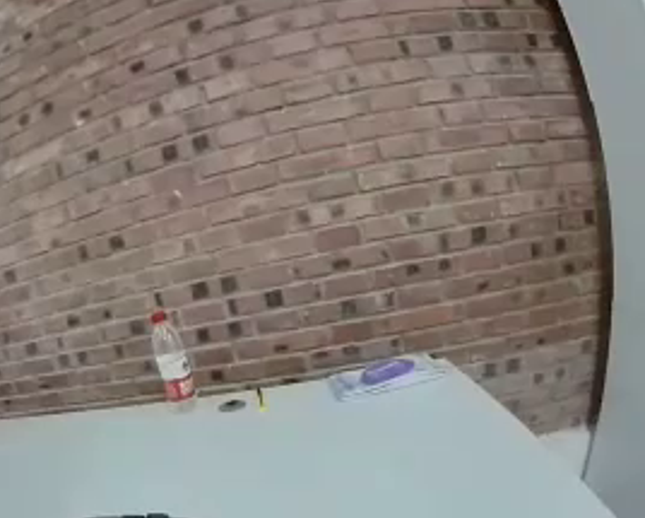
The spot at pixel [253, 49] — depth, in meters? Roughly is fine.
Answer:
0.86m.
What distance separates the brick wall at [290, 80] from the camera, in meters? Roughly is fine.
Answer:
0.88m.
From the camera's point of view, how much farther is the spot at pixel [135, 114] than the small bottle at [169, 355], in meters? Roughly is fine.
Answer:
0.16m.
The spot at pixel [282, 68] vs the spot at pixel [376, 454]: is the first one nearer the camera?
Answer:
No.
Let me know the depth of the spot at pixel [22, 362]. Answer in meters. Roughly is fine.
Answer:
0.80m.
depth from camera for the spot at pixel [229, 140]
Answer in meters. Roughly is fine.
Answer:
0.87m.
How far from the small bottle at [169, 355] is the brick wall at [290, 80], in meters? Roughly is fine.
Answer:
0.69m.
